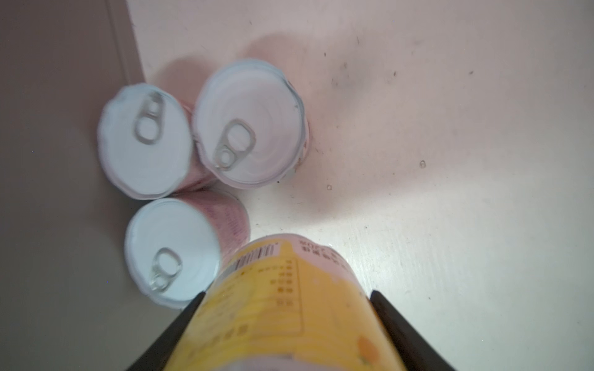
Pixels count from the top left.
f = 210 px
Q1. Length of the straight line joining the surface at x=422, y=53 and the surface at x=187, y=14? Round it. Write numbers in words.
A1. twenty-one centimetres

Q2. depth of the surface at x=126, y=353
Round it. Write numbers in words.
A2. fifteen centimetres

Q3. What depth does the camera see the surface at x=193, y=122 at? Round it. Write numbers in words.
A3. fourteen centimetres

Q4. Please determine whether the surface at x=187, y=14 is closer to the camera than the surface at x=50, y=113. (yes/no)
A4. no

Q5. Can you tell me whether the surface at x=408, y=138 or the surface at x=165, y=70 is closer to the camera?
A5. the surface at x=408, y=138

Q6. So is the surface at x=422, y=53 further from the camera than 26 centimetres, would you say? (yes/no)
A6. no

